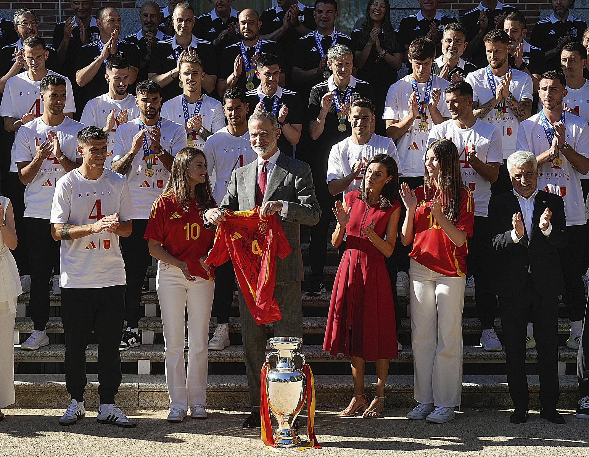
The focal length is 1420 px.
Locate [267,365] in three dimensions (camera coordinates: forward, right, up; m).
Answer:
(10.47, -0.20, -1.01)

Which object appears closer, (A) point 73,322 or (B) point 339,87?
(A) point 73,322

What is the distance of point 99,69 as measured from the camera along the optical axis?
52.5ft

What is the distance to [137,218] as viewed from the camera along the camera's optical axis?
1262 cm

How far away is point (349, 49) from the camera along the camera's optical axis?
563 inches

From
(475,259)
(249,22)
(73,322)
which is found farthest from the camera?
(249,22)

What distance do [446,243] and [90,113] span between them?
458cm

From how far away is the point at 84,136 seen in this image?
11.2 metres

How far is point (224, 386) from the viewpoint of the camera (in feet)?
40.3

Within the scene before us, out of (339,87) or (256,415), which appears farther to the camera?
(339,87)

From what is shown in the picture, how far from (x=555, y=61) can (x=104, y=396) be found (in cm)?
855

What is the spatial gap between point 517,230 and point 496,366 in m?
2.87

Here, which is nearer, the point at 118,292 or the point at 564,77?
the point at 118,292

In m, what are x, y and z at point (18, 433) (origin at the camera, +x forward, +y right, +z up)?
(10.88, -2.11, -1.57)

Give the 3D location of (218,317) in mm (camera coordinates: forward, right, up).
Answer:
(13391, -712, -834)

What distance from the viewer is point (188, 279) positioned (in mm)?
11266

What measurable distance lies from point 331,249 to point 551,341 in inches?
201

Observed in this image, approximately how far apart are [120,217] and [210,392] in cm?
180

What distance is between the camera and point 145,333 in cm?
1344

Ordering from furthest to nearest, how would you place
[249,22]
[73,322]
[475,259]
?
[249,22] > [475,259] > [73,322]

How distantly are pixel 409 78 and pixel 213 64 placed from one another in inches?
111

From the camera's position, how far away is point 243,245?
11.1 meters

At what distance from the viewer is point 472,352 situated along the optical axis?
1294 centimetres
